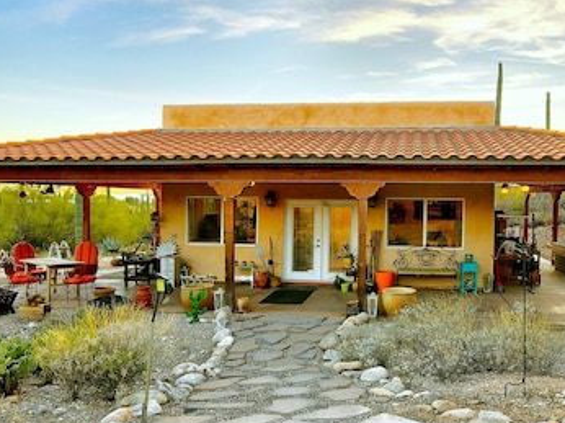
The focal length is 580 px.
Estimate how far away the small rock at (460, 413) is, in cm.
468.0
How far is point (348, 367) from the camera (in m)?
6.719
